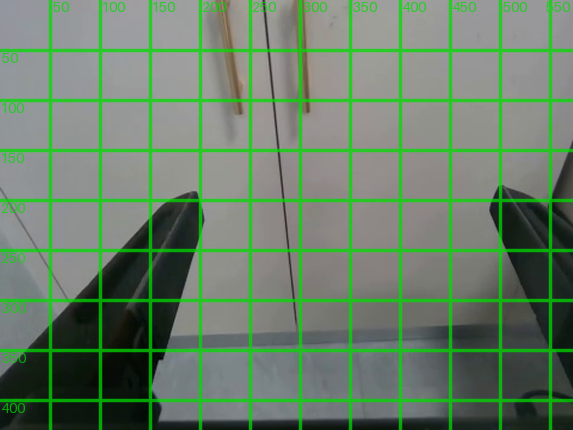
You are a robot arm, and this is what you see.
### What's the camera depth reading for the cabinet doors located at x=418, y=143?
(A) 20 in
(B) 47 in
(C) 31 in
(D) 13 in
(A) 20 in

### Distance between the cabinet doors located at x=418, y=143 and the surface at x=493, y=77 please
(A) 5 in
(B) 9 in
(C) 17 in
(A) 5 in

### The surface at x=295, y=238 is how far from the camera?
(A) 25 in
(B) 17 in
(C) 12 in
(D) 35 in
(A) 25 in

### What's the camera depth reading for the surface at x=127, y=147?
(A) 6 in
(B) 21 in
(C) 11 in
(B) 21 in

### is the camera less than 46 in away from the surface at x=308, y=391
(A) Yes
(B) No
(A) Yes

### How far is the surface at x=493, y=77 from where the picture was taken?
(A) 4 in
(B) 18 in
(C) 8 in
(B) 18 in

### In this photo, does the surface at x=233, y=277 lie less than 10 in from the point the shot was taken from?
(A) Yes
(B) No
(B) No

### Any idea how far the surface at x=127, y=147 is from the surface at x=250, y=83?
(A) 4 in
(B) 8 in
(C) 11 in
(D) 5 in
(B) 8 in

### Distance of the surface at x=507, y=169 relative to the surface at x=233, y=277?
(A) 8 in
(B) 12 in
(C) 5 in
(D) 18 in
(D) 18 in

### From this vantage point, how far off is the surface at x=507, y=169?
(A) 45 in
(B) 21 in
(B) 21 in

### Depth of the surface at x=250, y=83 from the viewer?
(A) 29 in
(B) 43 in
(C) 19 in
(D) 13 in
(C) 19 in

